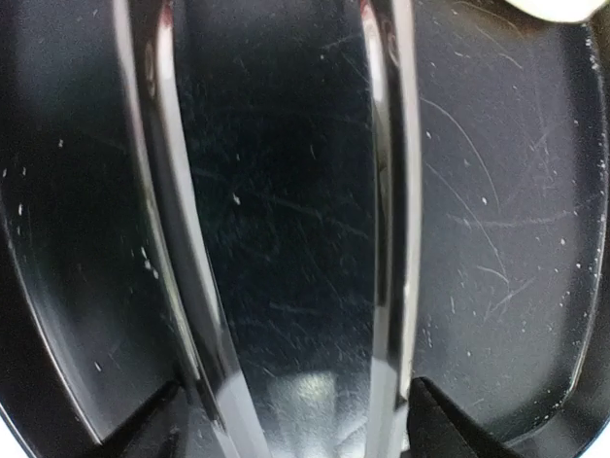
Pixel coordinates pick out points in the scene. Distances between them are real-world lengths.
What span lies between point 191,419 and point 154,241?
0.062m

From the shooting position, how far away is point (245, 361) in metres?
0.092

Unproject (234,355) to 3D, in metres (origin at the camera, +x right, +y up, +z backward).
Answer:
(-0.020, -0.037, -0.091)

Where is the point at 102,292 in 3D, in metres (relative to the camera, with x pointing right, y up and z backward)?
(-0.059, -0.018, -0.084)

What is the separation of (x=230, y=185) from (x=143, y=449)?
7.1 cm

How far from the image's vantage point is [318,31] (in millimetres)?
75

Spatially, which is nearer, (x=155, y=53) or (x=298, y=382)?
(x=155, y=53)

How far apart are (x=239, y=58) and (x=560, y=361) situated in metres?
0.163

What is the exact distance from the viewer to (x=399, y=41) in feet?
0.251

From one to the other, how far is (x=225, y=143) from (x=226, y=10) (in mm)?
36

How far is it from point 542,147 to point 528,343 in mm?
71

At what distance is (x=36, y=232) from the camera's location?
7.8cm

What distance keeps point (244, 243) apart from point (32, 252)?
0.069 meters

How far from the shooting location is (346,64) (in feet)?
0.253

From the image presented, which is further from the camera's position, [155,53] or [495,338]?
[495,338]

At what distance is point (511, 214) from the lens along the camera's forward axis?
89mm

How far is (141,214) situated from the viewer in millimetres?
81

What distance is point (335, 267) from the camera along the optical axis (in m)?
0.088

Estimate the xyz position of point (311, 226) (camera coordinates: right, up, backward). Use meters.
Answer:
(0.002, 0.001, -0.085)

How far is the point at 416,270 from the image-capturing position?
90 millimetres
